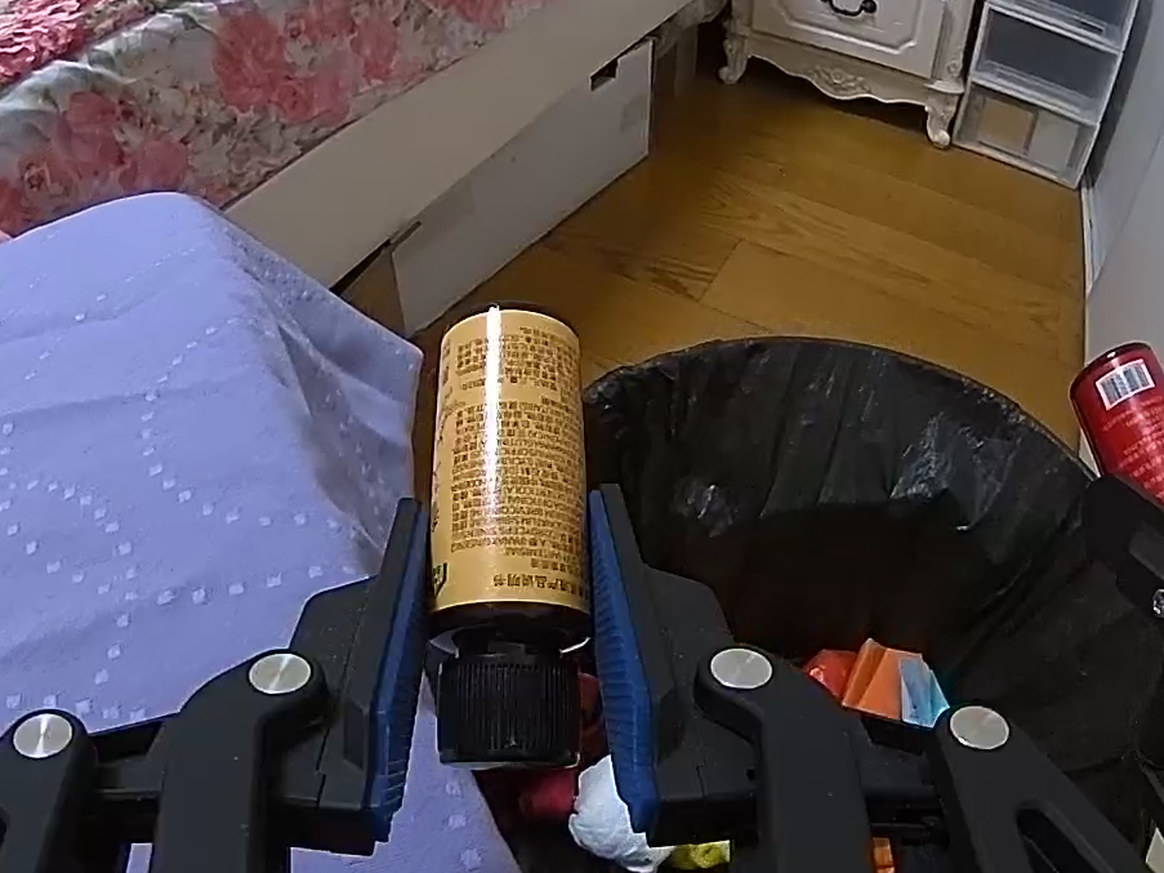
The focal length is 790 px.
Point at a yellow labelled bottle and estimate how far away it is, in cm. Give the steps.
Location: (507, 440)
Endpoints: (431, 537), (584, 537)
Size in the image = 584 - 431 = 153 px
Actual size ≈ 2.1 cm
Distance = focal length · actual size / size in the image = 790 · 2.1 / 153 = 10.8 cm
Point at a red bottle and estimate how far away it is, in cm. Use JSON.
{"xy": [1129, 417], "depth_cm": 12.5}
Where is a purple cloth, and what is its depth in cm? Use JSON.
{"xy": [77, 470], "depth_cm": 19.1}
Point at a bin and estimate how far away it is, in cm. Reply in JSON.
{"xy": [851, 493], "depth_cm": 30.0}
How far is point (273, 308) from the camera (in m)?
0.264
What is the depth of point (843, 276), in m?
1.194
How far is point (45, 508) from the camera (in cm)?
18.1
